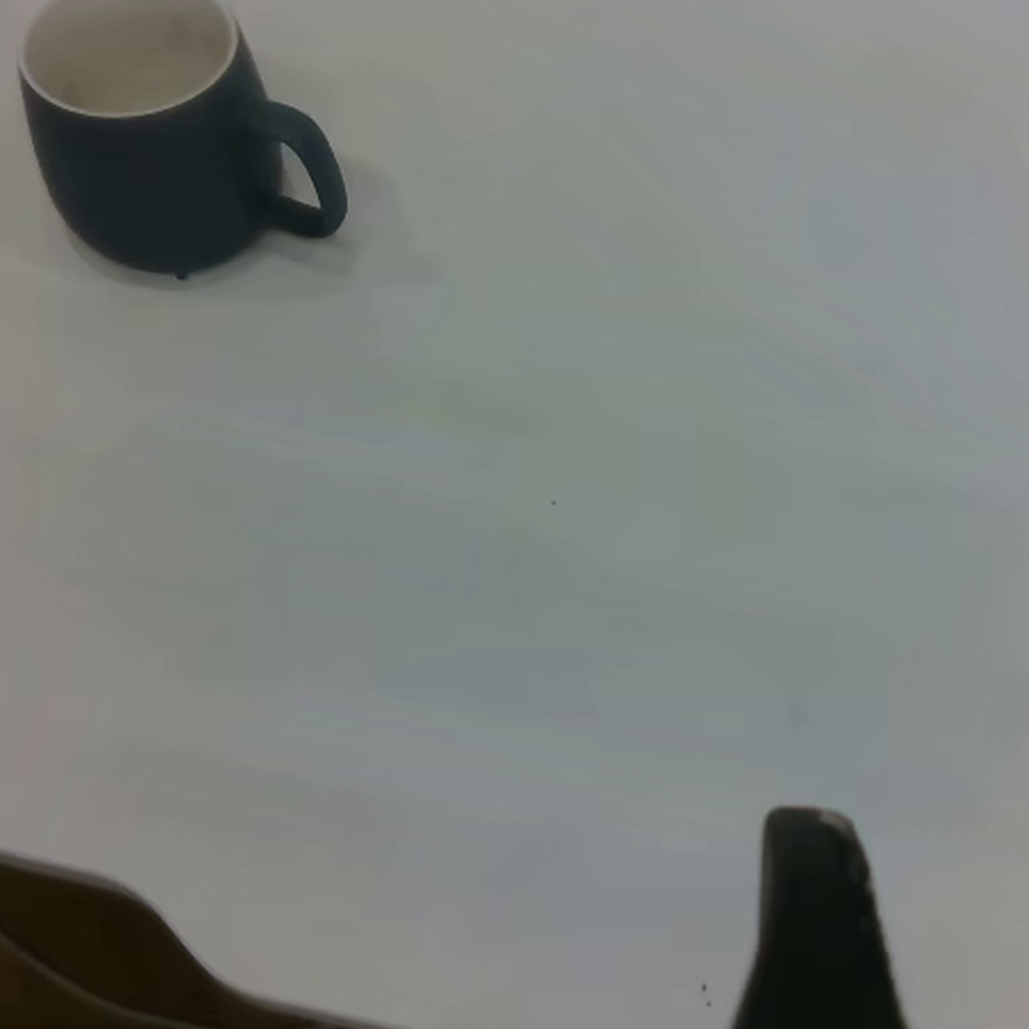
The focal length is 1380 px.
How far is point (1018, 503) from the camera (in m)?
0.536
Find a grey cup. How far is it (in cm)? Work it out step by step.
Pixel: (155, 130)
Endpoints: (36, 159), (265, 92)
Size in the image = √((265 − 36)² + (159 − 92)²) = 239 px
Real size ≈ 9.2 cm
Depth = focal length × real size / size in the image = 1380 × 9.2 / 239 = 53.1 cm
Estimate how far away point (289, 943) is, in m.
0.449
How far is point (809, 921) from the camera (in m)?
0.103
